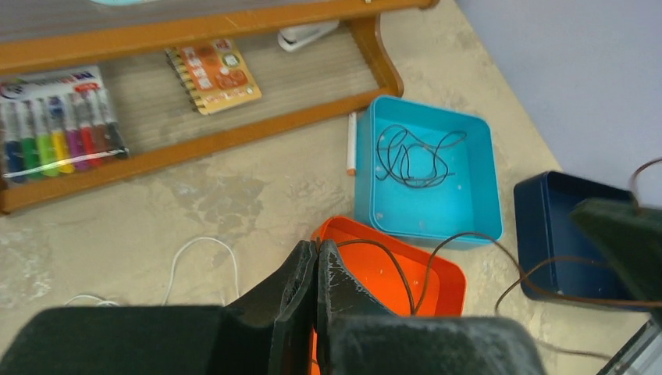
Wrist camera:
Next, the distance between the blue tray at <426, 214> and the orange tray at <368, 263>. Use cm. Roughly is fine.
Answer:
Just about 11 centimetres.
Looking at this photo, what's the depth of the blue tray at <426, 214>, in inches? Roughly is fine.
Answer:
Somewhere near 19 inches.
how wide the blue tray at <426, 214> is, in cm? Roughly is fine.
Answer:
My estimate is 20 centimetres.
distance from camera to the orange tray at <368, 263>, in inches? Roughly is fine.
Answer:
About 17 inches from the camera.
